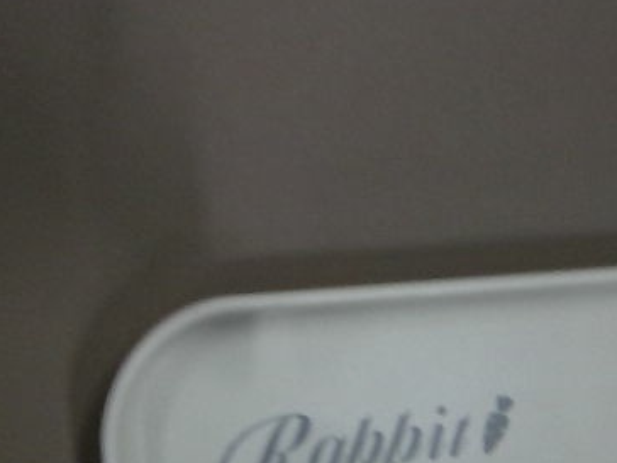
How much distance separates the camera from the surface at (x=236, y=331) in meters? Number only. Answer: 0.206
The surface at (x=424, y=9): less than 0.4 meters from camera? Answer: yes
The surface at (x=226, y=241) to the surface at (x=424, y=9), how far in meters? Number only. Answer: 0.082
